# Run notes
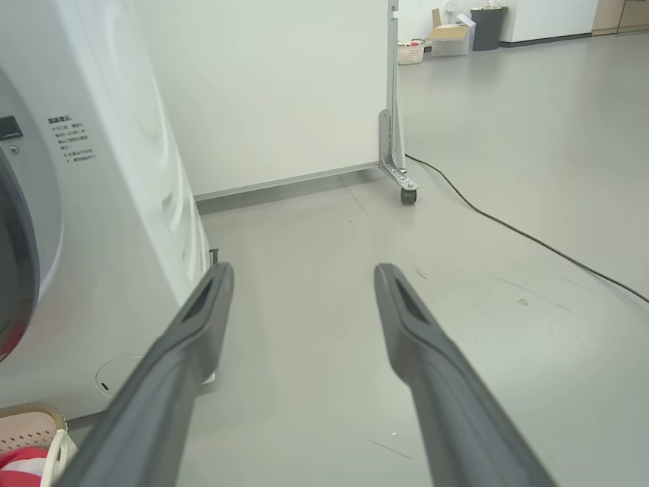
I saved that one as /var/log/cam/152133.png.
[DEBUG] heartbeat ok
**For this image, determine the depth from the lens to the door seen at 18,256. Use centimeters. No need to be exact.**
around 31 centimetres

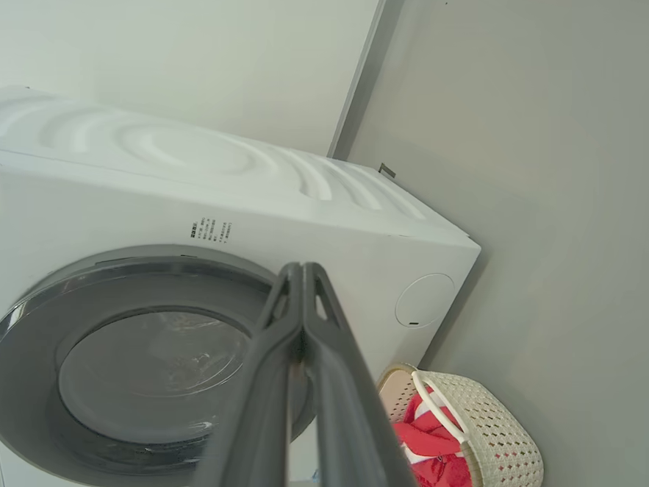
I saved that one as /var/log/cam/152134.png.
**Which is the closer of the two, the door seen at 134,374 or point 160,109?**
the door seen at 134,374

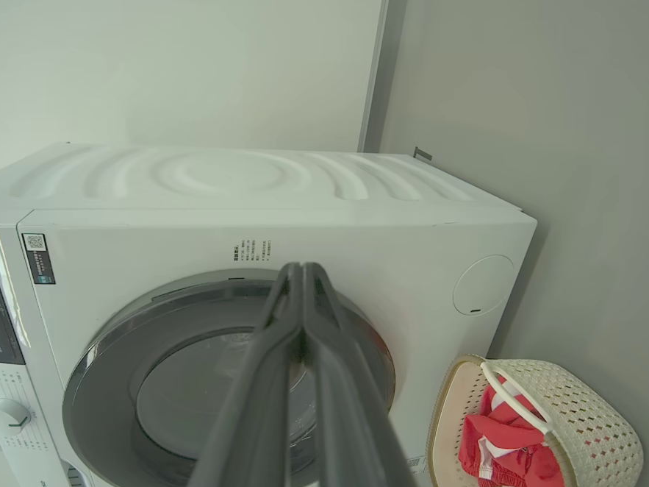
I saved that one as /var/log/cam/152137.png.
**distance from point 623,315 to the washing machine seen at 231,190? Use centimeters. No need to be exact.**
around 50 centimetres

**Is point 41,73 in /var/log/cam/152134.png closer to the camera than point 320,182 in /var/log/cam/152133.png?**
yes

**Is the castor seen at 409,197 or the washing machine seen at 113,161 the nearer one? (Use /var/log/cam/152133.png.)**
the washing machine

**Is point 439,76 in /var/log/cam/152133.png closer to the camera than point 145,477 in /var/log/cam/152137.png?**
no

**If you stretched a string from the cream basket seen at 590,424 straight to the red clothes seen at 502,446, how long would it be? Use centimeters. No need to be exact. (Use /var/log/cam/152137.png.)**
around 12 centimetres

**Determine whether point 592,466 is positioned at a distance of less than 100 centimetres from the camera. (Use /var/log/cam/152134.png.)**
yes

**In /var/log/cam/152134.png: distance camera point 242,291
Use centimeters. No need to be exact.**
around 42 centimetres

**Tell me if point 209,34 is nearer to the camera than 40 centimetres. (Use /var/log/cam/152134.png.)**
no

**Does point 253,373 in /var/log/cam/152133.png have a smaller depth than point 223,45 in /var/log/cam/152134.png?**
yes

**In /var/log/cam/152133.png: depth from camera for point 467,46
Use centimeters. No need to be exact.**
around 285 centimetres

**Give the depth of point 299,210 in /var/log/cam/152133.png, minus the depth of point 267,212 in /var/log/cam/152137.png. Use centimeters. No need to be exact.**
63 centimetres

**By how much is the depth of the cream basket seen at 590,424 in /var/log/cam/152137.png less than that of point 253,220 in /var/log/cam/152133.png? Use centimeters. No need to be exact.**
64 centimetres

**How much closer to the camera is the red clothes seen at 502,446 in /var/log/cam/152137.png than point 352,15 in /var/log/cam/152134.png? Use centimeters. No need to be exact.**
39 centimetres

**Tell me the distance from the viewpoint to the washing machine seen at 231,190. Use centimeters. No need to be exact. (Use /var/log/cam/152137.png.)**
around 50 centimetres

